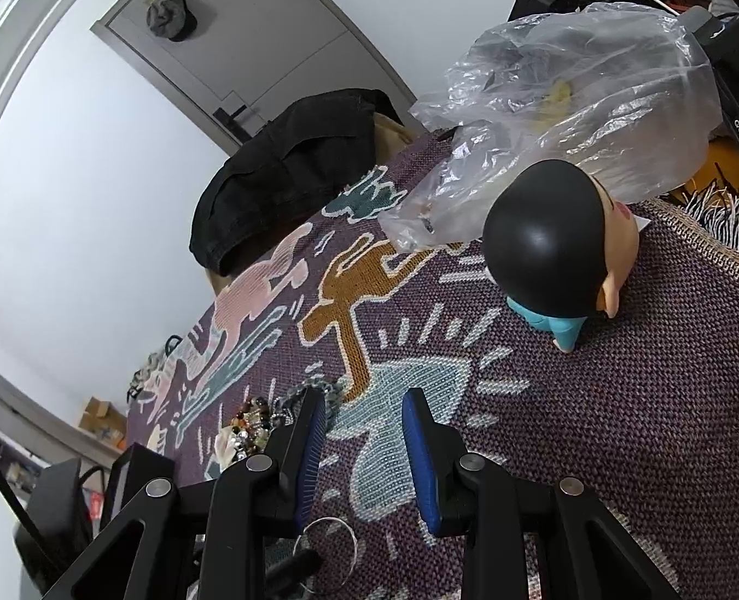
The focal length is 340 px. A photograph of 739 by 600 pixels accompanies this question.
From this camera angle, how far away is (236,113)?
1.324m

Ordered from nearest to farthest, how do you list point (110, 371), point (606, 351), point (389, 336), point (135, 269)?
point (606, 351) → point (389, 336) → point (135, 269) → point (110, 371)

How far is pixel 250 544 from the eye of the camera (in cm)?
5.0

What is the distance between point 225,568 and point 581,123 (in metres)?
0.199

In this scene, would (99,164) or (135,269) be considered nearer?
(99,164)

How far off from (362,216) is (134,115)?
1577 mm

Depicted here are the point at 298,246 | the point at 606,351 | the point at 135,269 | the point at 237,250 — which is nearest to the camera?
the point at 606,351

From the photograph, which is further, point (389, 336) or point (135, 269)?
point (135, 269)

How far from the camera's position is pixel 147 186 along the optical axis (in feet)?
4.476

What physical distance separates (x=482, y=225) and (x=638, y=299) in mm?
99

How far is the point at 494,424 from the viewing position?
15.1 cm

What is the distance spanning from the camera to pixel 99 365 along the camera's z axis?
174.1cm

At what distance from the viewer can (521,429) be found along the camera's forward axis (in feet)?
0.453

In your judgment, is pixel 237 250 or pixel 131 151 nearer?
pixel 237 250

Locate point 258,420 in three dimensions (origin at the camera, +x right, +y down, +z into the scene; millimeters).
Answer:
(-93, 100, 258)

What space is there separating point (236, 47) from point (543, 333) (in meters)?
1.700

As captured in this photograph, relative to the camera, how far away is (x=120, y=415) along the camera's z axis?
6.498 ft

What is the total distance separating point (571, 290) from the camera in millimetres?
104

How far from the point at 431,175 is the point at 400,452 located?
8.86 inches

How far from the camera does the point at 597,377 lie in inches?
5.01

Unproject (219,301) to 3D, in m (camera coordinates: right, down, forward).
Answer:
(-0.229, 0.002, 0.481)

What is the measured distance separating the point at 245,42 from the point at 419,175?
1.451 metres

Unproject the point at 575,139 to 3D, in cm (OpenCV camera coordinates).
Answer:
(9.7, -7.6, 12.3)
